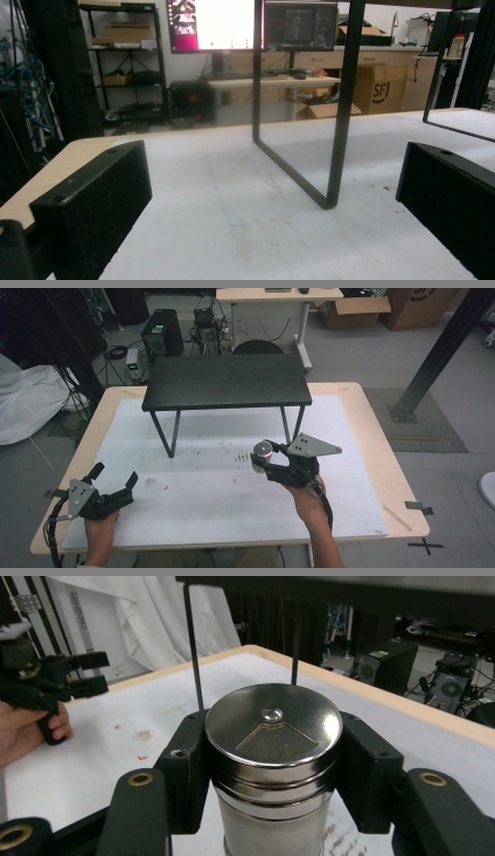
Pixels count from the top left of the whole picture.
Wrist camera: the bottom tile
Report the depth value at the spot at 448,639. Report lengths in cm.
244.2 cm
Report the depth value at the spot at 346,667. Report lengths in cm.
230.9 cm
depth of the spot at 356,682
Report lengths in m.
0.571 m
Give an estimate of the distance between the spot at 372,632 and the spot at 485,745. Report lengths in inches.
84.6 in
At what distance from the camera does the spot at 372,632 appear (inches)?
89.2 in
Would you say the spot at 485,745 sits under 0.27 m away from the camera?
no
